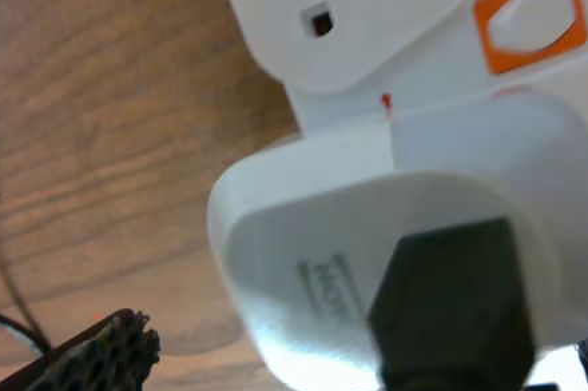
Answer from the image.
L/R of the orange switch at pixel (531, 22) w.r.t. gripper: Right.
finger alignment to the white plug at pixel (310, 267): 5mm left; 28mm up.
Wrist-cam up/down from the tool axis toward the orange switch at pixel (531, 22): Up.
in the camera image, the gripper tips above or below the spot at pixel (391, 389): Above.
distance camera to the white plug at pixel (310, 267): 71mm.
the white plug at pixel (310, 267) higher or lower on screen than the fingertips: Higher.
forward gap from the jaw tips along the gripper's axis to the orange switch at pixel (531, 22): 17mm.
